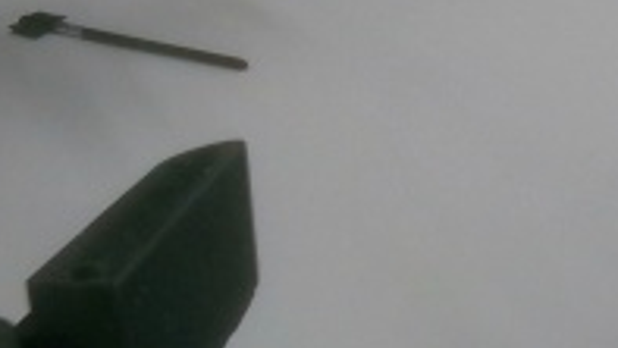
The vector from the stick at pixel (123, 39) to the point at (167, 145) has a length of 113 mm.
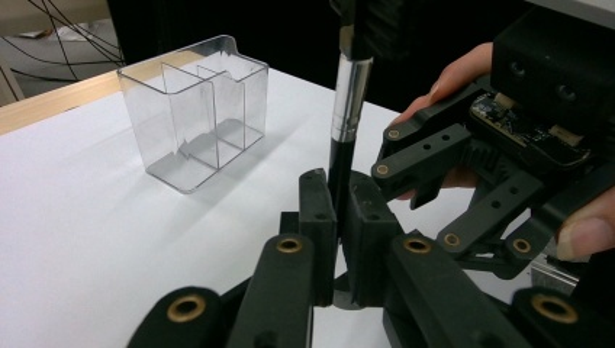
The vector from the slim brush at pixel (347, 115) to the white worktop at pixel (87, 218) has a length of 267 mm.
